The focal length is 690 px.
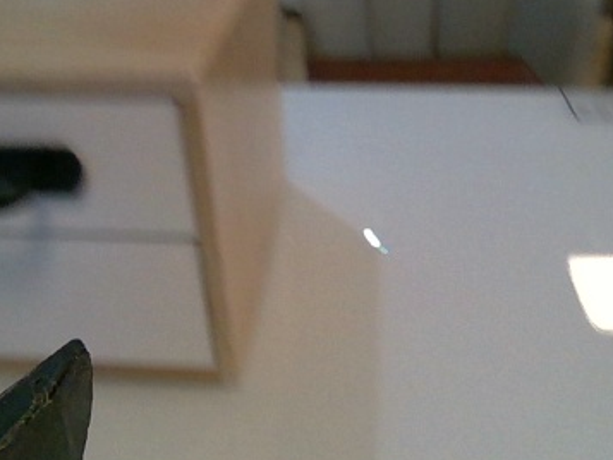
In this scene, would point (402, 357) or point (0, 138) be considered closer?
point (0, 138)

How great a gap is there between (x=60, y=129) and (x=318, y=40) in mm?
911

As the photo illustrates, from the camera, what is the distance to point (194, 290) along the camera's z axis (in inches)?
15.70

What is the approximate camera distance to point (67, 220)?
1.227 feet

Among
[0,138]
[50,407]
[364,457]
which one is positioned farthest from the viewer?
[364,457]

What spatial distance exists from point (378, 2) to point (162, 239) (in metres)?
0.970

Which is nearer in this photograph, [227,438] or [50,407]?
[50,407]

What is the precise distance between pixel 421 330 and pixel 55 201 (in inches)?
10.87

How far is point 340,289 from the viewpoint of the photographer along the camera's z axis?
0.548 metres

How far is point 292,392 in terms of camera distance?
455 millimetres

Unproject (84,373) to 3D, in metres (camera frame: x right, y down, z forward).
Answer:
(-0.032, 0.020, 0.099)

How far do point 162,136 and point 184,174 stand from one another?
0.077 feet

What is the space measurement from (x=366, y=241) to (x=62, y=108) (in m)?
0.327

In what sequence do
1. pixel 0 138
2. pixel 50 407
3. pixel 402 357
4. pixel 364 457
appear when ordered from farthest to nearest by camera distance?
pixel 402 357 → pixel 364 457 → pixel 0 138 → pixel 50 407

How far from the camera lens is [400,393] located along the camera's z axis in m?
0.456

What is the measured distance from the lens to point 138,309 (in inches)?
16.22

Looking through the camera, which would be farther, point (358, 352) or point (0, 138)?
point (358, 352)

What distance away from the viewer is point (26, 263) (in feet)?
1.299

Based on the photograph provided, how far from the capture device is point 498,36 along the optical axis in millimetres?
1230

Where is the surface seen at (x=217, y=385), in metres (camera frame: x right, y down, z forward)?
(-0.059, 0.103, 0.457)

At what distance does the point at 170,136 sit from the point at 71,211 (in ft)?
0.254

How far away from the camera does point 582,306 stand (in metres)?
0.527

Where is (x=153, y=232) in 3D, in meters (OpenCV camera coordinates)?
(-0.083, 0.001, 0.374)
